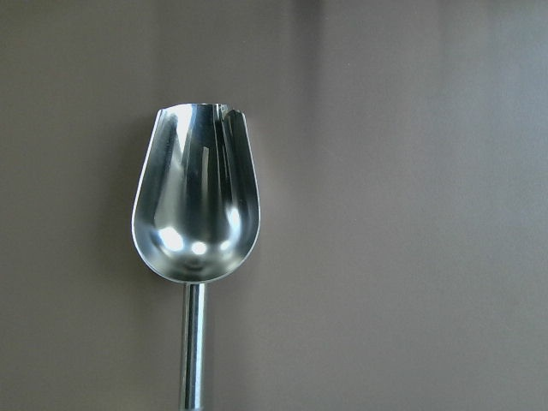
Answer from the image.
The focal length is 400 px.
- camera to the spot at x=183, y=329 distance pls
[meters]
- 0.338 meters.
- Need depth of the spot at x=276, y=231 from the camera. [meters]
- 0.340 meters.
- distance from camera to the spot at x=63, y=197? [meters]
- 0.342 meters.
